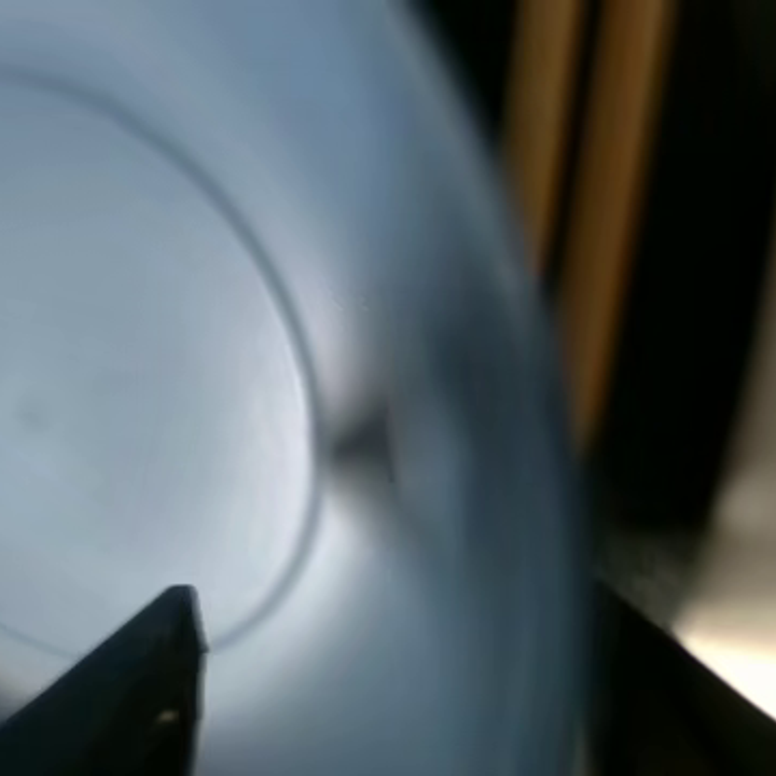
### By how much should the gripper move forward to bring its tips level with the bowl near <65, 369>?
4.3 cm.

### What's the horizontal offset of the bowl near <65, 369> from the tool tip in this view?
Left by 5.6 cm.

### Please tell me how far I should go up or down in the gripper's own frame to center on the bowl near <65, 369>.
Up by 2.2 cm.

